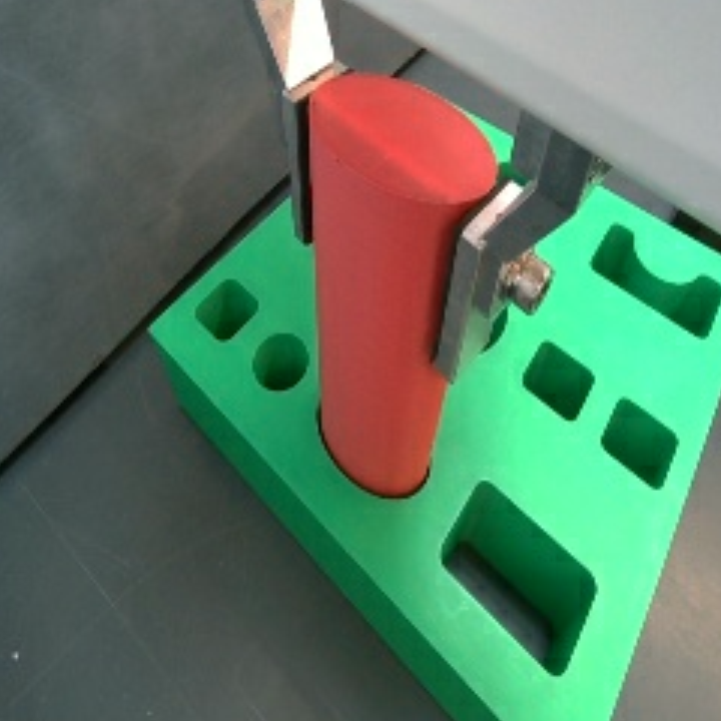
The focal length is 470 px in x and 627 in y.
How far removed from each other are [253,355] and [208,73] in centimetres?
18.9

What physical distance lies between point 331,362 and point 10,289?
0.679 feet

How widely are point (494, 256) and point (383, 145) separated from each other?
37 mm

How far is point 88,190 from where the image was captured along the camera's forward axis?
28.3 centimetres

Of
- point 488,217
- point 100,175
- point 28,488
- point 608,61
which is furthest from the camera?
point 100,175

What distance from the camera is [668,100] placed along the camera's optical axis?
6.2 cm

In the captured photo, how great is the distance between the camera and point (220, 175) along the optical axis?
34.5 cm

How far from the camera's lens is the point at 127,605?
0.226 m

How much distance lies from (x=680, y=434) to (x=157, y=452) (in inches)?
10.55

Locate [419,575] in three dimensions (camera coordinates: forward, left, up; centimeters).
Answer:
(18.4, -2.3, -6.4)

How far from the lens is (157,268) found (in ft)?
1.033

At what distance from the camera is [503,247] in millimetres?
113

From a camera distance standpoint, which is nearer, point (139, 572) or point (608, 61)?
point (608, 61)

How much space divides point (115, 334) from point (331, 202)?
0.224 metres

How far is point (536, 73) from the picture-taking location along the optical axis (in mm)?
71

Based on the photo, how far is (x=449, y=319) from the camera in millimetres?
134

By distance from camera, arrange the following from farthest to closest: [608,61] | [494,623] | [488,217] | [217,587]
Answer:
[217,587] > [494,623] > [488,217] > [608,61]

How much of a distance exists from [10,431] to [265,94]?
247mm

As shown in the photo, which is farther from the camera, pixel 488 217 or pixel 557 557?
pixel 557 557

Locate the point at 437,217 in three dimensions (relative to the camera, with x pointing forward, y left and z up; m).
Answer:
(0.120, -0.019, 0.027)

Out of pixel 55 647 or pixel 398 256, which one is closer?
pixel 398 256

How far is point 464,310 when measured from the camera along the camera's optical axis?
128mm

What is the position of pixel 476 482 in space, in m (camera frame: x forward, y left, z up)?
(0.203, -0.050, -0.040)
